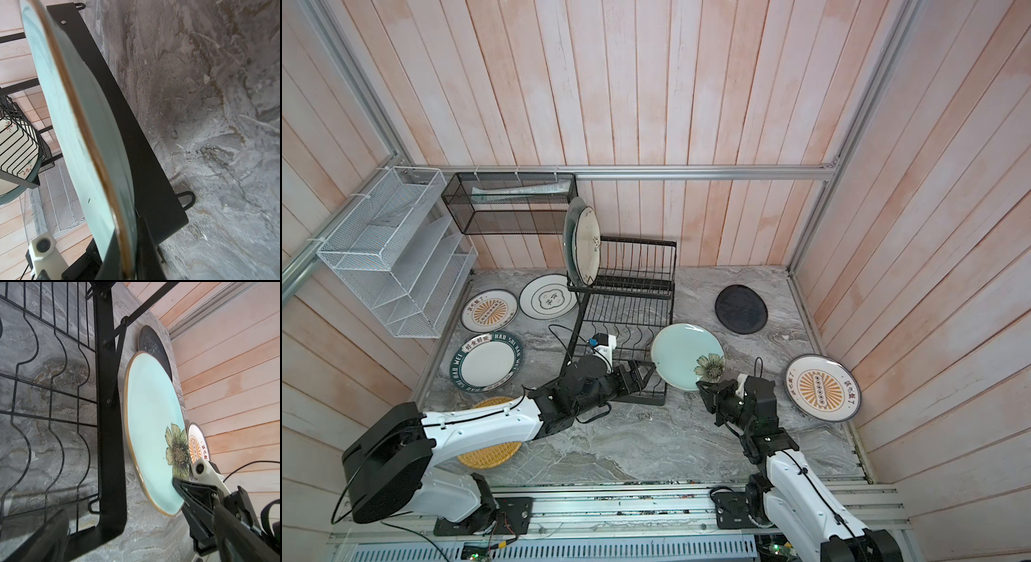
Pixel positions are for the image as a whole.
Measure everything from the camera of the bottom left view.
| fingertips to the plate at x=151, y=427 | 123 mm |
